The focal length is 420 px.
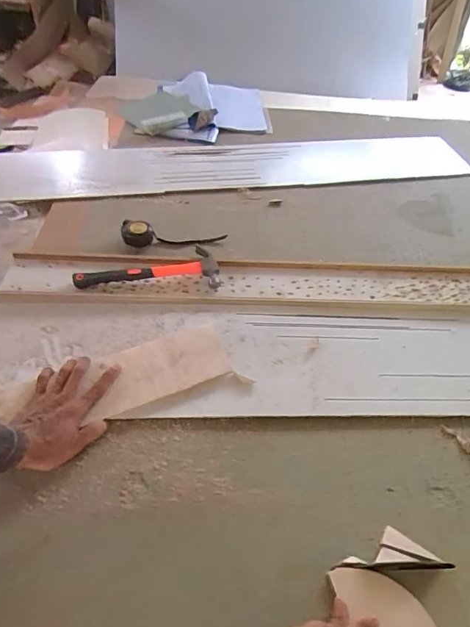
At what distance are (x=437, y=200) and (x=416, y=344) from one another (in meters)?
0.488

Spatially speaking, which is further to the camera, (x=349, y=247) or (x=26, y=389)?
(x=349, y=247)

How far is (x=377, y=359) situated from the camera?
0.712 meters

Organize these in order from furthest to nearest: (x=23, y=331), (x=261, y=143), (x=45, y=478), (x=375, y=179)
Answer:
1. (x=261, y=143)
2. (x=375, y=179)
3. (x=23, y=331)
4. (x=45, y=478)

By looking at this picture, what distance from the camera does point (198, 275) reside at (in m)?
0.809

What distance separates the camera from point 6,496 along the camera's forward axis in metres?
0.574

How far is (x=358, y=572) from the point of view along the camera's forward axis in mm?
519

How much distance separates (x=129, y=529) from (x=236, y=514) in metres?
0.136

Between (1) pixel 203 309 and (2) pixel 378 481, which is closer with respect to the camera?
(2) pixel 378 481

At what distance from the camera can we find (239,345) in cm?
72.7

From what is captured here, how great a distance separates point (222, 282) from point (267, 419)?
0.954 ft

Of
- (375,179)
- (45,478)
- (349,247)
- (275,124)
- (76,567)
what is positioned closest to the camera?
(76,567)

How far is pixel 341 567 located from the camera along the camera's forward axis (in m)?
0.524

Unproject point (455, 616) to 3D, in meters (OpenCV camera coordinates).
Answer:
(0.263, 0.358, 0.496)

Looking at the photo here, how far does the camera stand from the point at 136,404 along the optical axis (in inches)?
25.55

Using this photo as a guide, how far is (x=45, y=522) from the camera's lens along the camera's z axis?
55.4cm

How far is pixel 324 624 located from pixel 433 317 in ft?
1.744

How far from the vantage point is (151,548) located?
1.742 feet

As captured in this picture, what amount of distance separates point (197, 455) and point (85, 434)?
16.1 centimetres

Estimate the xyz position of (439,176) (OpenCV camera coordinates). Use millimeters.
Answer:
(563, -377, 1094)

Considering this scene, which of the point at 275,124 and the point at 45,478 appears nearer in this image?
the point at 45,478

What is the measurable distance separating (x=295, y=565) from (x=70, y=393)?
38.3cm

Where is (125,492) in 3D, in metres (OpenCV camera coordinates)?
(-0.144, 0.238, 0.581)
